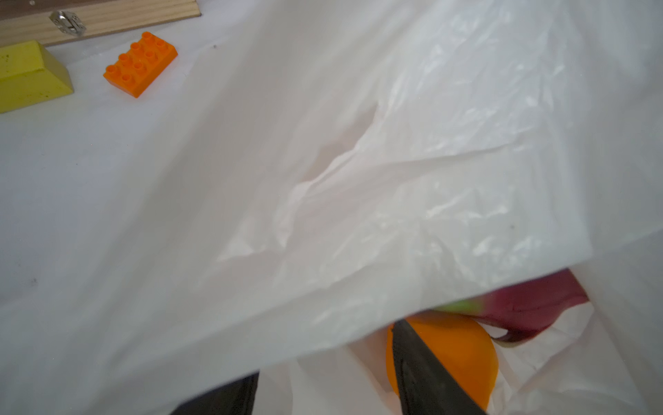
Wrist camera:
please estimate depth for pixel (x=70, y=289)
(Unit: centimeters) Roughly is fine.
18 centimeters
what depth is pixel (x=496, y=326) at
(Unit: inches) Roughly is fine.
6 inches
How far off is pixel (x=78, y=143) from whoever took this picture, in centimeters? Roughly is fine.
21 centimeters
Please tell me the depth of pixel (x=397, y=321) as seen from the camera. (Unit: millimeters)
90 millimeters
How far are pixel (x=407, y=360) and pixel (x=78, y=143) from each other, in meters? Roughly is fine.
0.30 meters
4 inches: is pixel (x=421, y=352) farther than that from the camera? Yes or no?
no
